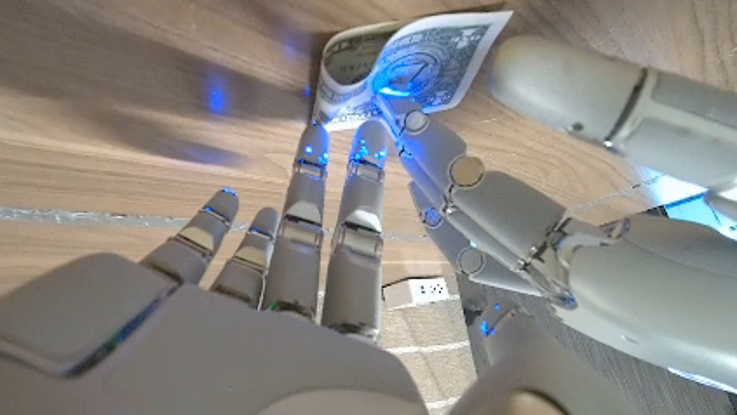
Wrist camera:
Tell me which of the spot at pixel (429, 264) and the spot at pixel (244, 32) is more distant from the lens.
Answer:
the spot at pixel (429, 264)
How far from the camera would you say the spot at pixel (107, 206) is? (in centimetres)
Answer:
about 20.7cm
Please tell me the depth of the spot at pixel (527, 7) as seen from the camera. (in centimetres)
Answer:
about 16.1cm
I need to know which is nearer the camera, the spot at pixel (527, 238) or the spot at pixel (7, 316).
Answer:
the spot at pixel (7, 316)
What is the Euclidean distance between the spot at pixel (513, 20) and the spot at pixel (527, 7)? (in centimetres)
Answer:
about 0.6cm
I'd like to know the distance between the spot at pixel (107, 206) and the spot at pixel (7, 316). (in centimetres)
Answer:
about 18.5cm
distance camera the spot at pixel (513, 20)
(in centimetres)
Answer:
about 16.4cm
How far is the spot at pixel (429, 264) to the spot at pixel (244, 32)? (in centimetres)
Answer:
about 57.2cm
